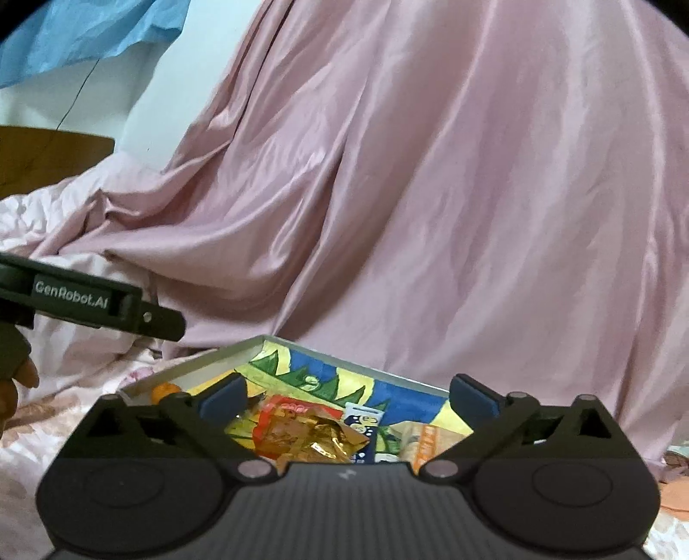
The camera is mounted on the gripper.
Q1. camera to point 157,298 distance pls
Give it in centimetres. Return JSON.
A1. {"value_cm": 41.7}

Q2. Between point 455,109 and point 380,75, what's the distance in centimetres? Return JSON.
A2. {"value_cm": 16.8}

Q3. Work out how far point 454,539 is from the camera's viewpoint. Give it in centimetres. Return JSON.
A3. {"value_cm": 3.7}

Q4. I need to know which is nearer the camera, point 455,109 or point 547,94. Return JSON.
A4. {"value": "point 547,94"}

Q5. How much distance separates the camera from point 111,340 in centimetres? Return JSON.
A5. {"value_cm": 35.6}

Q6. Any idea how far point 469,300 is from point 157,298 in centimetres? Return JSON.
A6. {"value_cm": 46.2}

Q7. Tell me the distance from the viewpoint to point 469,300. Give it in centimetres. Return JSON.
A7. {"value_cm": 44.0}

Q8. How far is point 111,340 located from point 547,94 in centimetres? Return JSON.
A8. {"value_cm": 72.7}

